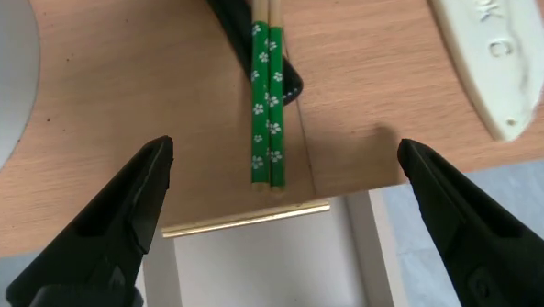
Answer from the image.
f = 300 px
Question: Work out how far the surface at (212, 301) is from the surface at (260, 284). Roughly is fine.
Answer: 9 cm

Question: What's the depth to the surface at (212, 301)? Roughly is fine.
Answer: 51 cm

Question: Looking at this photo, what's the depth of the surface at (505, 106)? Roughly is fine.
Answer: 16 cm

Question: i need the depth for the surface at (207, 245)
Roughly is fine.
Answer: 52 cm

